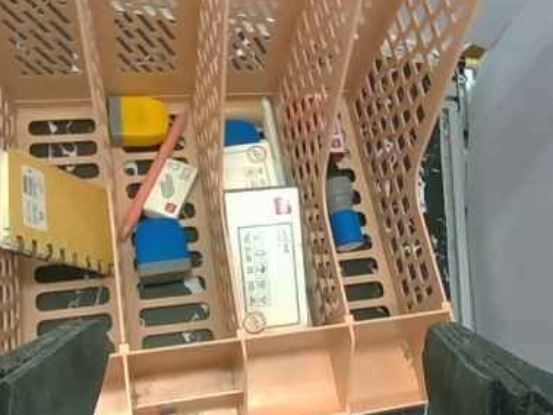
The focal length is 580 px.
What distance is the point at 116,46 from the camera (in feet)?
1.597

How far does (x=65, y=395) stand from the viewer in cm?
12.3

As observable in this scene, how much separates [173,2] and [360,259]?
0.879 feet

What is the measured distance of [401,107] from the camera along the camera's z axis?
489 millimetres

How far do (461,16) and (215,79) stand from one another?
169mm

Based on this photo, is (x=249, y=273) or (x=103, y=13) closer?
(x=249, y=273)

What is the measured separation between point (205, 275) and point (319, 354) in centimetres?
12.0

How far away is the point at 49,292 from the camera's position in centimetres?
47.0

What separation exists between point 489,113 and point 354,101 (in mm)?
156

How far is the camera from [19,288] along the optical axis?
1.502 ft

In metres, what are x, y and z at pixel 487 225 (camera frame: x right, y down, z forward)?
(0.214, 0.019, 0.577)

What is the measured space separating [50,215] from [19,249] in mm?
42

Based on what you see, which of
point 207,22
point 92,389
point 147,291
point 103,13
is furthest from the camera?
point 147,291

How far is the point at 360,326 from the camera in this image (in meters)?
0.423

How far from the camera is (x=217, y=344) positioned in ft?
1.285

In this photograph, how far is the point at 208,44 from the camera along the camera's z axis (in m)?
0.427

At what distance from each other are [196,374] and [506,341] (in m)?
0.279

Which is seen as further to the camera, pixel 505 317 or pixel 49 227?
pixel 505 317

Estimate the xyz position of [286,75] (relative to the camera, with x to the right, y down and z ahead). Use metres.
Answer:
(0.009, -0.118, 0.531)

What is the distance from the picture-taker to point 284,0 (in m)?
0.468

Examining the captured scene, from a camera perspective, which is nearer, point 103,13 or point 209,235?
point 103,13

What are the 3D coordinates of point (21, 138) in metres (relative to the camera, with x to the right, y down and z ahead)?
(-0.227, -0.061, 0.525)

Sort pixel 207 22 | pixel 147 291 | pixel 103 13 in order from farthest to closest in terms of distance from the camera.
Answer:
1. pixel 147 291
2. pixel 103 13
3. pixel 207 22
